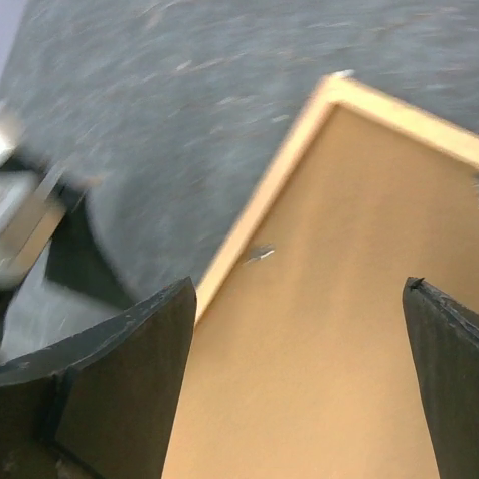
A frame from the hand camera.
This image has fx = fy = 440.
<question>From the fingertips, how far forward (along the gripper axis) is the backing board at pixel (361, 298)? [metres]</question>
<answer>About 0.06 m.</answer>
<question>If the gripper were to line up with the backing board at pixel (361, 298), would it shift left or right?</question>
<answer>Right, as far as I can tell.</answer>
